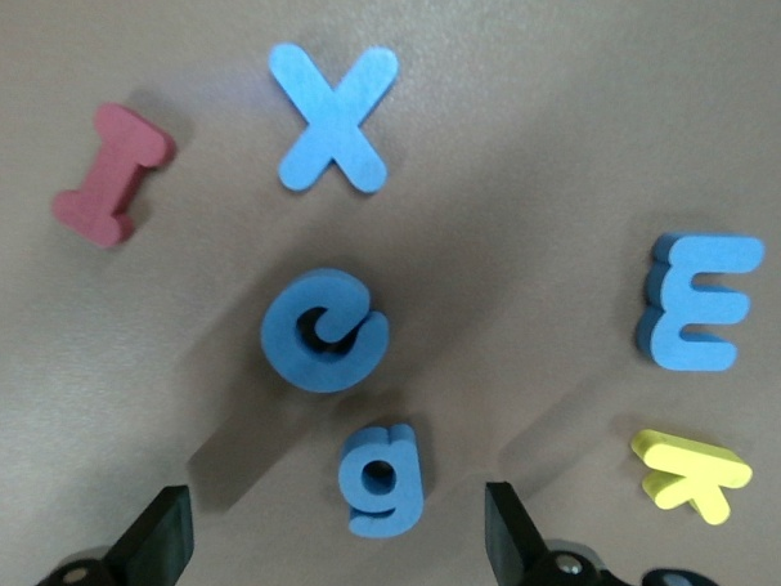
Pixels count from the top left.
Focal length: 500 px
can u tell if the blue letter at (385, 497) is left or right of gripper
right

